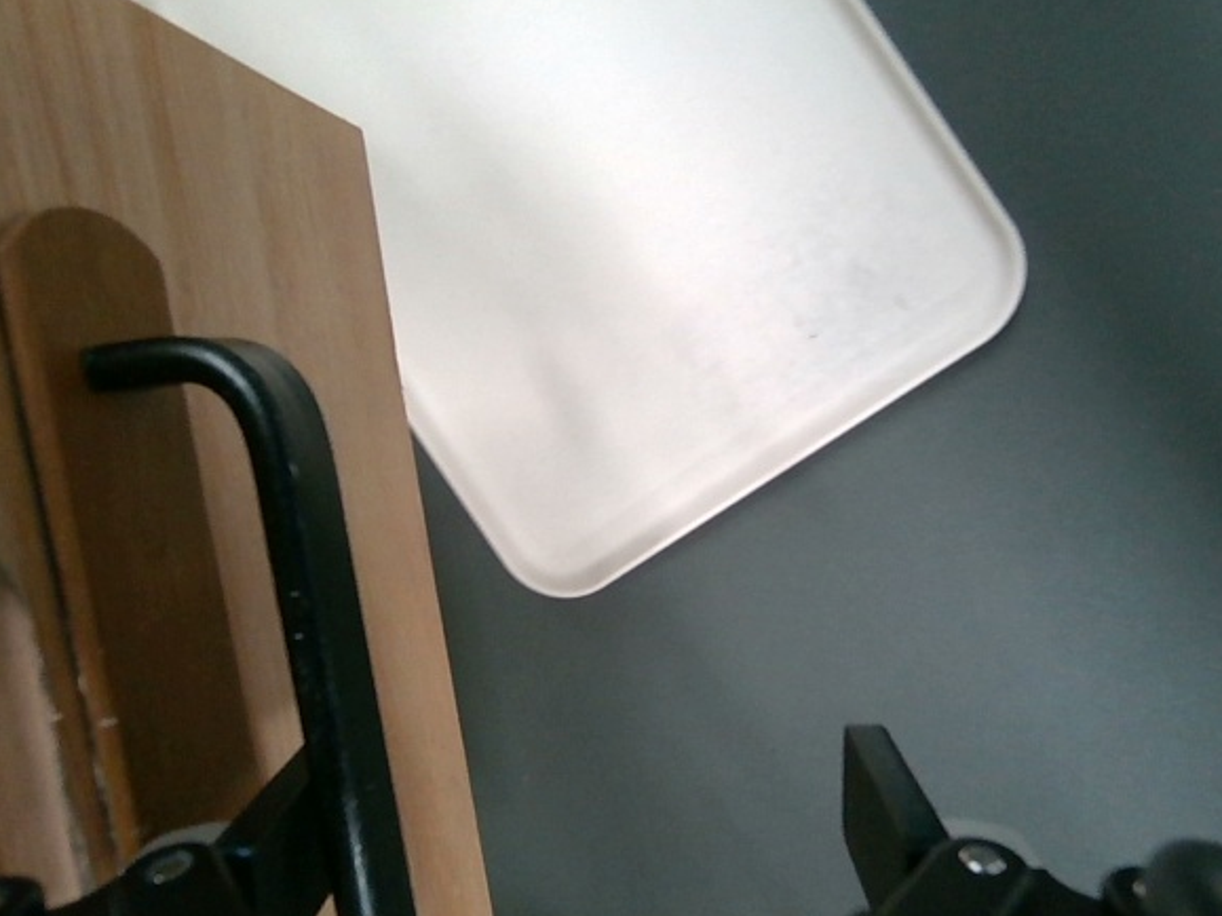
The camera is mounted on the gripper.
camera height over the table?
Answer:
37.2 centimetres
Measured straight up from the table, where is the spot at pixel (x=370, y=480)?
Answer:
19.5 centimetres
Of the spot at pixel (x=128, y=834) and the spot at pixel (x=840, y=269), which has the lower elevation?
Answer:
the spot at pixel (x=840, y=269)
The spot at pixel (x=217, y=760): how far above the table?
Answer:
25.6 centimetres
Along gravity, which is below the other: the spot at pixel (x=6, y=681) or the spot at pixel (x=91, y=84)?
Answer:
the spot at pixel (x=91, y=84)
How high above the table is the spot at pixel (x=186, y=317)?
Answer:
23.9 centimetres
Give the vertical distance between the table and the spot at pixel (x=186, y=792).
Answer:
26.4 centimetres
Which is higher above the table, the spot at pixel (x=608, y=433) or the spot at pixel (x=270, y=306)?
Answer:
the spot at pixel (x=270, y=306)
